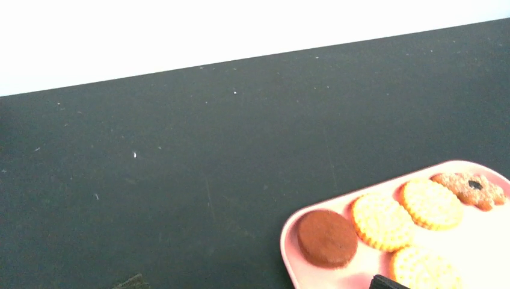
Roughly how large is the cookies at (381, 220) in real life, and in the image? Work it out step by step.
Physical size ≈ 5.0 cm
Edges: (367, 194), (397, 250)
Size in pixels = √((397 - 367)² + (250 - 194)²) = 64 px
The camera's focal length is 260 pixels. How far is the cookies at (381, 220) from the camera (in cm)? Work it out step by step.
Distance from the camera = focal length × physical size / size in pixels = 260 × 5.0 / 64 = 20.3 cm
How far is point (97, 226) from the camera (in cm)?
23.2
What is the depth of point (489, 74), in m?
0.419
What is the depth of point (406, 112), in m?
0.347
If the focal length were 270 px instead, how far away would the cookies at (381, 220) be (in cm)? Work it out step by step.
Distance from the camera = focal length × physical size / size in pixels = 270 × 5.0 / 64 = 21.1 cm
